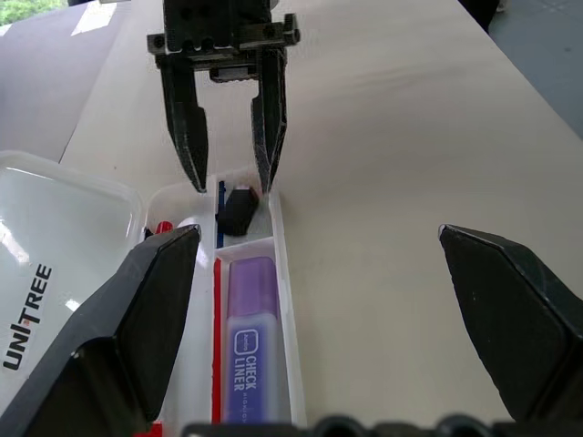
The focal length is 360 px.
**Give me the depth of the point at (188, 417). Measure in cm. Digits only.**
17.1

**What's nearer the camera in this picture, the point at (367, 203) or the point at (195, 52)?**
point at (195, 52)

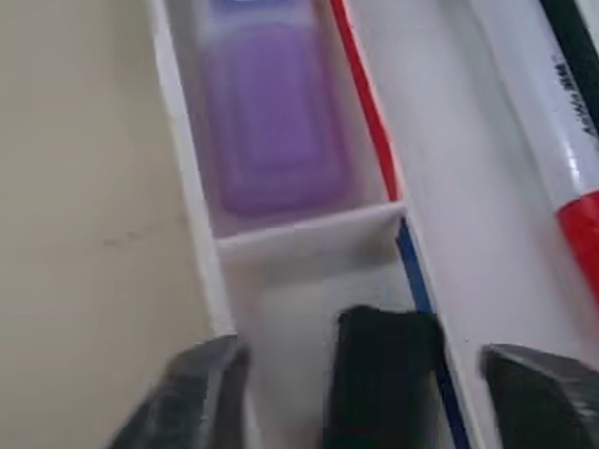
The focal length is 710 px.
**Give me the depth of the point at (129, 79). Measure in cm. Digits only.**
15.5

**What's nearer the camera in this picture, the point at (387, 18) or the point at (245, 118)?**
point at (245, 118)

